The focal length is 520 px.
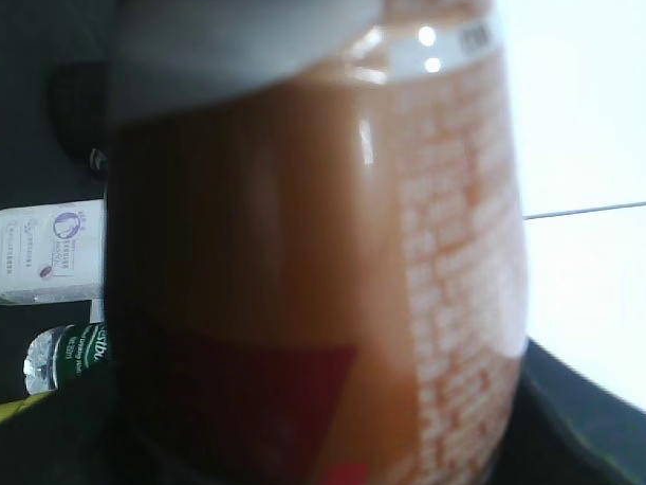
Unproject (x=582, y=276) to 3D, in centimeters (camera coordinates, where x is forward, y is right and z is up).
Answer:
(47.5, 23.6, -3.1)

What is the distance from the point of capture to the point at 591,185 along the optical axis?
48.2 centimetres

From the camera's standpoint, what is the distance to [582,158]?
0.486 metres

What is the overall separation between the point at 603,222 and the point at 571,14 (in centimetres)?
21.0

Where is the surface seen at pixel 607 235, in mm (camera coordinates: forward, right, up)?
(475, 260, 6)

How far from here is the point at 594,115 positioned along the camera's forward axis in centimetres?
48.9

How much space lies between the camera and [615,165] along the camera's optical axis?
18.92 inches

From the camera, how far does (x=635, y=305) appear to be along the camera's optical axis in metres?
0.464

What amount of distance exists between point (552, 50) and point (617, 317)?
259 mm

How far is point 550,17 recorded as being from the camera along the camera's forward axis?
0.508 metres

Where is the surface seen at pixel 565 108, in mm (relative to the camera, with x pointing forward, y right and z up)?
(493, 232, 128)

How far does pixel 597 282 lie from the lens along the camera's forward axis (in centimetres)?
47.2

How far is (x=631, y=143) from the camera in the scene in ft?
1.577

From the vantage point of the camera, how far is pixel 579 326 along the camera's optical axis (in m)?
0.470
